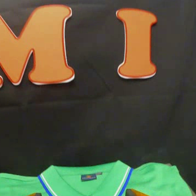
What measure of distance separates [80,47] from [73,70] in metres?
0.10

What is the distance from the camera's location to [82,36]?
58.7 centimetres

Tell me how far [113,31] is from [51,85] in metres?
0.32

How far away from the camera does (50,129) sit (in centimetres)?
64.6

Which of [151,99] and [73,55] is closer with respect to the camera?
[73,55]

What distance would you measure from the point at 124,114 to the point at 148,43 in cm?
34.5

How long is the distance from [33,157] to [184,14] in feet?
3.26

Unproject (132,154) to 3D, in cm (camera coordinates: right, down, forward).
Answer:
(16.8, 29.9, 77.1)

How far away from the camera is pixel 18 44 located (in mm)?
533

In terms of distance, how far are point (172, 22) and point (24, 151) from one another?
88.2cm

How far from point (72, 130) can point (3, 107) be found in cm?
28.2

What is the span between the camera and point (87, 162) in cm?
71.8

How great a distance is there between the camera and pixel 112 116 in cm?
69.7

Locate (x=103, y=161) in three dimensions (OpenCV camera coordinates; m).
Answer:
(0.031, 0.326, 0.741)

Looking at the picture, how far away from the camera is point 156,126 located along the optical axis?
764 mm

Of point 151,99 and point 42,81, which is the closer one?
point 42,81

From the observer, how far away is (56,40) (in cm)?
56.5

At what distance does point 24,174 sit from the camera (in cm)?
65.8

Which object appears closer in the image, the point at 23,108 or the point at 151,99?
the point at 23,108

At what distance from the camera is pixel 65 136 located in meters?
0.67

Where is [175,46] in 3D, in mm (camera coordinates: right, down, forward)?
(337, -262, 677)
